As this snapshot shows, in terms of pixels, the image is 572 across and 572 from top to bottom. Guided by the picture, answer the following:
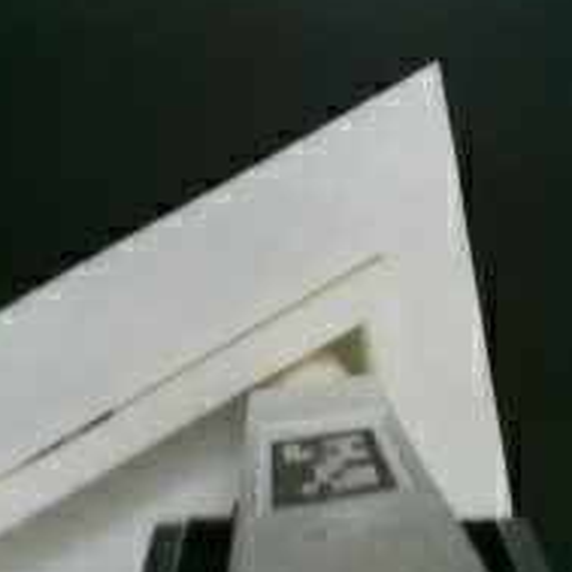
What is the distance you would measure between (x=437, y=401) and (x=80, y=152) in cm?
10.4

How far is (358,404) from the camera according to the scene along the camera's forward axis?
105mm

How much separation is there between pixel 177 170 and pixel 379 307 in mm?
63

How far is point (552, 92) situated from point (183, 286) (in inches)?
4.36

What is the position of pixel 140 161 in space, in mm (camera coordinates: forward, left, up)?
(138, 41, 20)

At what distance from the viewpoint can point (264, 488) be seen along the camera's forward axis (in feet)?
0.26

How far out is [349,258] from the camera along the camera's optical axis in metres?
0.11

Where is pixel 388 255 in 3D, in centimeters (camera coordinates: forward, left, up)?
(11.2, -2.4, 0.4)

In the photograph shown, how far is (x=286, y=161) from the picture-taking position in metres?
0.11

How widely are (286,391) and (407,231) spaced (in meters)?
0.04

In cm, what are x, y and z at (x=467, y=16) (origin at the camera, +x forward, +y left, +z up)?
(13.7, -5.3, 4.4)

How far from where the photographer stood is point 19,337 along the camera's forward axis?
111mm

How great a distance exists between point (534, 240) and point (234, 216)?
0.301 feet

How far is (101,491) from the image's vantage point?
139 mm

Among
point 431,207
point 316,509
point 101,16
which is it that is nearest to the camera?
point 316,509

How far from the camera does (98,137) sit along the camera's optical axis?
138 mm

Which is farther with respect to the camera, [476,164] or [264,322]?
[476,164]

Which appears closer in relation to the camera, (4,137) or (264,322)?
(264,322)

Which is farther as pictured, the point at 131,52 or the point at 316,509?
the point at 131,52

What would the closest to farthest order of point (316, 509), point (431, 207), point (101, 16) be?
1. point (316, 509)
2. point (431, 207)
3. point (101, 16)

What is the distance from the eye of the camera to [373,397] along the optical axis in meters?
0.11

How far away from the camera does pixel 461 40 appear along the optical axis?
138 millimetres

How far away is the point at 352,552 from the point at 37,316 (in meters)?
0.08
